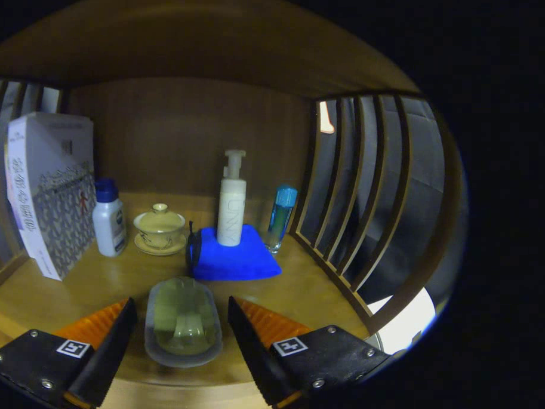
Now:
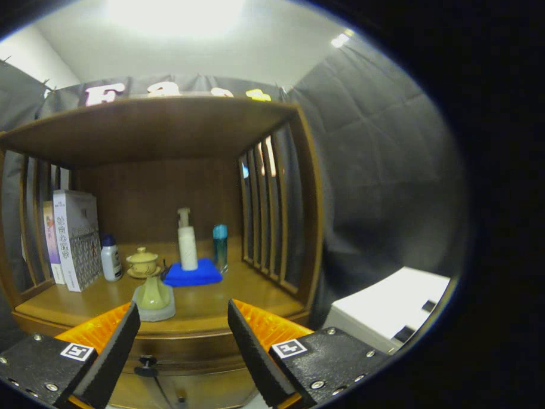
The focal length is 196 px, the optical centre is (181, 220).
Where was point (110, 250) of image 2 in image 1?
[108, 209]
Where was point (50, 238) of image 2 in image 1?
[11, 194]
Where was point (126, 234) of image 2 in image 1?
[139, 176]
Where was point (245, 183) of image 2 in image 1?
[320, 132]
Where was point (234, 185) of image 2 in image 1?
[305, 128]
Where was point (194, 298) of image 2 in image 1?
hidden
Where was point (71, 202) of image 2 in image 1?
[40, 131]
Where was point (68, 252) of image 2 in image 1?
[32, 220]
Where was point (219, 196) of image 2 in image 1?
[282, 141]
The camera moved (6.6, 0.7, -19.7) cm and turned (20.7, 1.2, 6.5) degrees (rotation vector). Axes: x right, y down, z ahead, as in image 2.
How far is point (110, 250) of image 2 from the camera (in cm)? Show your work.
Same point in image 1: (108, 209)
Lens distortion: too large to triangulate
Depth ≈ 44.5 cm
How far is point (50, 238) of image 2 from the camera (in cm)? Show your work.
Same point in image 1: (11, 194)
Lens distortion: too large to triangulate
Depth ≈ 39.8 cm
